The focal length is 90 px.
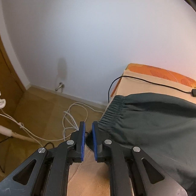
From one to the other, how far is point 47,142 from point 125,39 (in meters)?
0.660

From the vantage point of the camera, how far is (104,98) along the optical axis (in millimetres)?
553

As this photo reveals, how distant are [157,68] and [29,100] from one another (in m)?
1.075

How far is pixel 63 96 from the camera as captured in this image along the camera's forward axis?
739 mm

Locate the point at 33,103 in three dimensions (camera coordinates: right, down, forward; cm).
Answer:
(-60.8, 5.2, 73.8)

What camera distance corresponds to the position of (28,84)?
96.5 cm

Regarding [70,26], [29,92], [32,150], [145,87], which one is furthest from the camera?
[29,92]

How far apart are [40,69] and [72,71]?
0.351 meters

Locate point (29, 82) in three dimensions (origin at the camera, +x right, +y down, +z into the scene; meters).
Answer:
(-0.872, -0.211, 0.948)

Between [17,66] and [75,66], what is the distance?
0.910 m

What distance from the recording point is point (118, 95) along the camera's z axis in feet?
0.640

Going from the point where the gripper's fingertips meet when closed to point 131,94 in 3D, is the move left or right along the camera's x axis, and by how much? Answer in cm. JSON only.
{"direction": "right", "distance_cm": 8.3}

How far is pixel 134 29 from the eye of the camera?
9.16 inches

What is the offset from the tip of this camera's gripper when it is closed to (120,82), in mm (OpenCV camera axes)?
(72, -77, 106)

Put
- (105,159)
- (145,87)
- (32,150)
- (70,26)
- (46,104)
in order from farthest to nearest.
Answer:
1. (46,104)
2. (32,150)
3. (70,26)
4. (145,87)
5. (105,159)

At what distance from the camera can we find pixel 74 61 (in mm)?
447

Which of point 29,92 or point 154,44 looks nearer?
point 154,44

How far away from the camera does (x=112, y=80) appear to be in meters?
0.440

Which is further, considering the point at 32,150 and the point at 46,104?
the point at 46,104

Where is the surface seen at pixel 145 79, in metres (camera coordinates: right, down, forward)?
(0.133, -0.050, 0.230)

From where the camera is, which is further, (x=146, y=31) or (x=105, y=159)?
(x=146, y=31)

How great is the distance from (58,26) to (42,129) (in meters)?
0.630

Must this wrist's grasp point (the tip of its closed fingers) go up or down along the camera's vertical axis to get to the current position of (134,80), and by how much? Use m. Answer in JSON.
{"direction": "up", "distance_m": 0.085}

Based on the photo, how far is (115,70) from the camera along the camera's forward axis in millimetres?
392

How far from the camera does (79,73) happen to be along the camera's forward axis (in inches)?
19.57

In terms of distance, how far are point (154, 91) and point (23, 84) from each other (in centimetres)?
130.7

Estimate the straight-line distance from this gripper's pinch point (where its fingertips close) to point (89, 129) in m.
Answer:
0.413
